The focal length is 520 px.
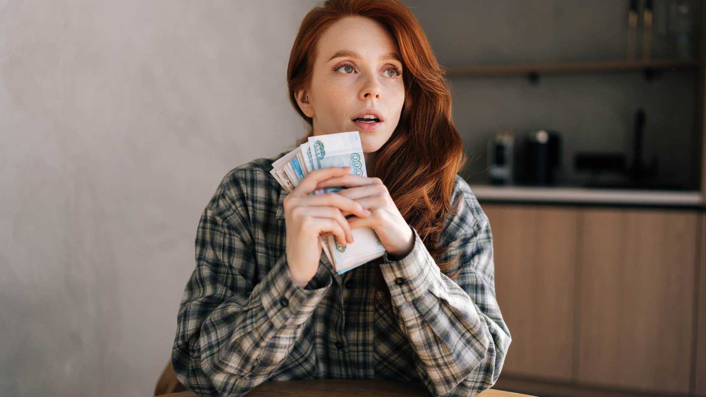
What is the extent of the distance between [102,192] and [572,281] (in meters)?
2.26

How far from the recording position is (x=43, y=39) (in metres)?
1.40

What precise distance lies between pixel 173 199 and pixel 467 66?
2270 millimetres

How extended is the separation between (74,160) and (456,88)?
264 centimetres

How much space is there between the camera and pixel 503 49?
3.42m

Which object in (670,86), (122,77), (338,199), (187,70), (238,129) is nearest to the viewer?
(338,199)

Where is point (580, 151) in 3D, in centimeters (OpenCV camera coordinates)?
(143, -29, 328)

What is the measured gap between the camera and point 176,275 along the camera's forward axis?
2.09 m

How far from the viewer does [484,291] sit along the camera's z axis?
1080 mm

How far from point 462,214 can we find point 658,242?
184 cm

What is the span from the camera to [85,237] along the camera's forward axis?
1557mm

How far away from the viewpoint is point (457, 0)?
351 cm

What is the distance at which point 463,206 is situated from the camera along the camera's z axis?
4.00 feet

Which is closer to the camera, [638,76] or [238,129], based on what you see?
[238,129]

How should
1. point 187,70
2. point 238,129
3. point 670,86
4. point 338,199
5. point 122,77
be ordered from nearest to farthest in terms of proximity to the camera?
point 338,199
point 122,77
point 187,70
point 238,129
point 670,86

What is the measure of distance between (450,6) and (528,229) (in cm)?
167

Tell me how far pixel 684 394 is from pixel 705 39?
70.3 inches

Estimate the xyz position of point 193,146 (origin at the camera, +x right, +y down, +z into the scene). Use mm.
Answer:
(-648, -210, 2119)

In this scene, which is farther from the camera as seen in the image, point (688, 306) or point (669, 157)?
point (669, 157)

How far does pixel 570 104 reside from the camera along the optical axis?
3275mm

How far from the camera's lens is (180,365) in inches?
39.9

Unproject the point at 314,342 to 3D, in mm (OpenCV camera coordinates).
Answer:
(-88, 326, 1180)

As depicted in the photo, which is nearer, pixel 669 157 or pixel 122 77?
pixel 122 77
